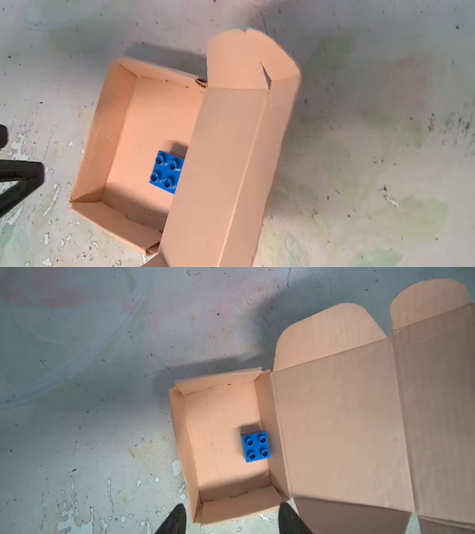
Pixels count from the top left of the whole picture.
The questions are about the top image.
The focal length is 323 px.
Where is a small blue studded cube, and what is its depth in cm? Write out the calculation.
Pixel: (167, 171)
Edges: (161, 189), (171, 154)
Apparent size = sqrt((171 - 161)^2 + (189 - 154)^2) = 36 px
Physical size: about 3.3 cm
Depth = focal length * physical size / apparent size = 323 * 3.3 / 36 = 29.6 cm
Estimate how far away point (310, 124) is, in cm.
28.2
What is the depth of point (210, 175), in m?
0.225
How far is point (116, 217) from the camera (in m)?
0.329
